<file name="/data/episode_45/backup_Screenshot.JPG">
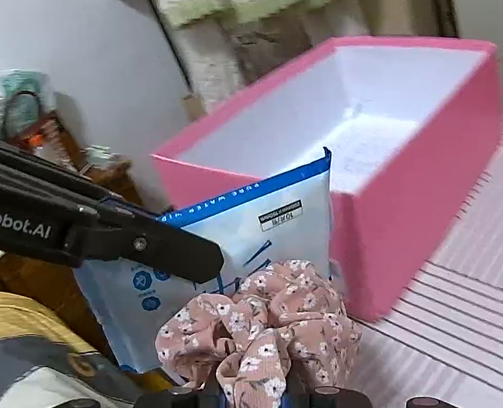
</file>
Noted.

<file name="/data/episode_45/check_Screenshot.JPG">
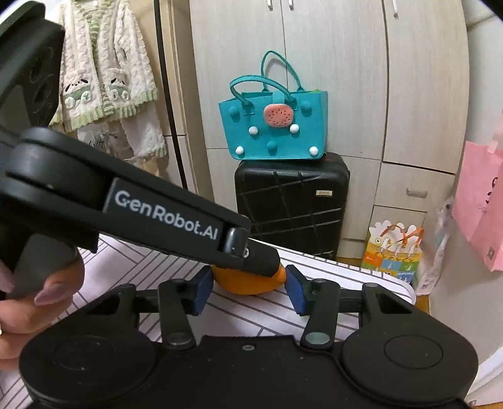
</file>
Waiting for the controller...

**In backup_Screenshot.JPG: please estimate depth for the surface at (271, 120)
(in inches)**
18.4 inches

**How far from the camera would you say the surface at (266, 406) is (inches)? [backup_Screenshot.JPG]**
4.1 inches

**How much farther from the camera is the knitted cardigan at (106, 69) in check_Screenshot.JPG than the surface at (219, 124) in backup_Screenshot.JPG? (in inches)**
11.0 inches

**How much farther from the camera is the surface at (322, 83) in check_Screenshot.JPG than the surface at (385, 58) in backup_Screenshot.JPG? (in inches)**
7.3 inches

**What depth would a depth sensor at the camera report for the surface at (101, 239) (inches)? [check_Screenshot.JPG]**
9.0 inches

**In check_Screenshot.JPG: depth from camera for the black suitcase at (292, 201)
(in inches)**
27.3 inches

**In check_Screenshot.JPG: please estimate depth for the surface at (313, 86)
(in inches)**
26.9 inches

